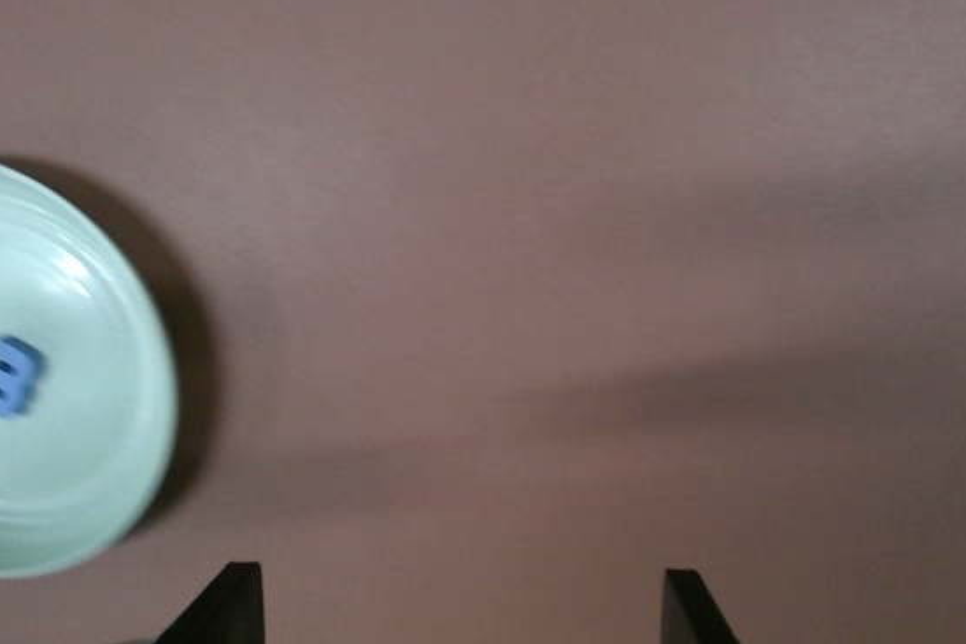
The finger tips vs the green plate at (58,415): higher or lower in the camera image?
In the camera image, the finger tips appear lower than the green plate at (58,415).
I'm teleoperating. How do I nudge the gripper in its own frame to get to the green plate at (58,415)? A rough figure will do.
Measured from the fingertips in the gripper frame, the green plate at (58,415) lies 21 centimetres to the left, 1 centimetre up and 17 centimetres forward.
